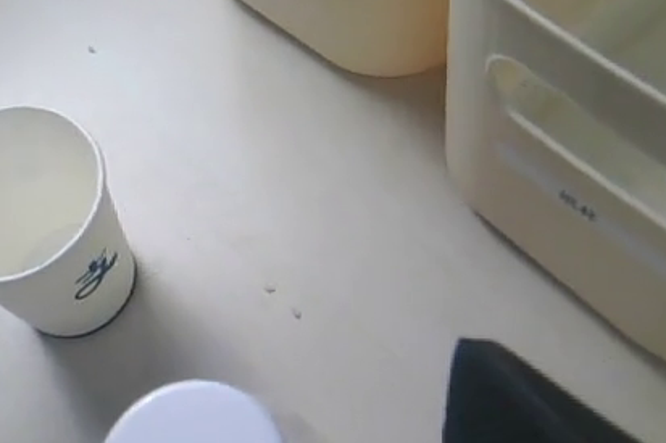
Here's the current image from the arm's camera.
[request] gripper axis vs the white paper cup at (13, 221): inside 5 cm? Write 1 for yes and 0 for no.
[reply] 0
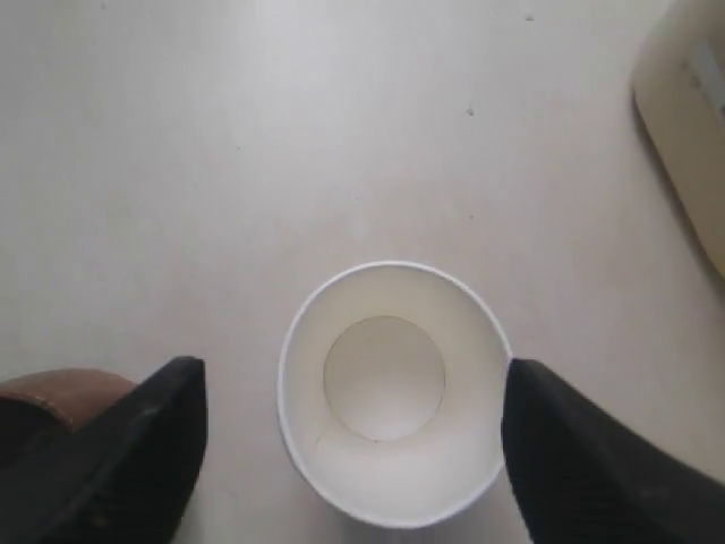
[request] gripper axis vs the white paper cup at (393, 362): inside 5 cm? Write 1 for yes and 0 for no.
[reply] 0
